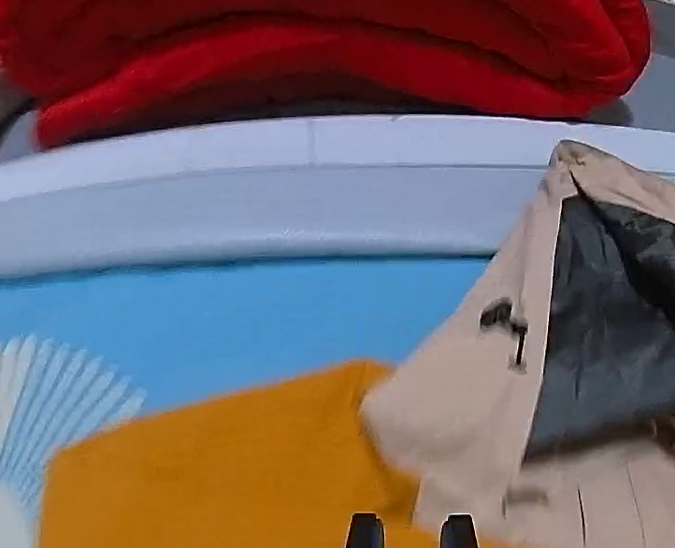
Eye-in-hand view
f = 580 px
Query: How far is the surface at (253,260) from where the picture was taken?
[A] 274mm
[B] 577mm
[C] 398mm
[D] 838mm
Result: C
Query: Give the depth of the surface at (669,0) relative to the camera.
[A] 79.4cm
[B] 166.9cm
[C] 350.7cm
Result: A
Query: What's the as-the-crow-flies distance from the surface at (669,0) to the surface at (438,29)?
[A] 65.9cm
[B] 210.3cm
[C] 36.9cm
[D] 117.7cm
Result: A
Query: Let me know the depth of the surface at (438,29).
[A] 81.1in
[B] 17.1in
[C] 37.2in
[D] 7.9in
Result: B
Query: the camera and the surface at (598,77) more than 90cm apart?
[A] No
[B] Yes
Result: A
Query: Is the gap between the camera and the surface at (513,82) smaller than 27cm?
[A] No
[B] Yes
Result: A
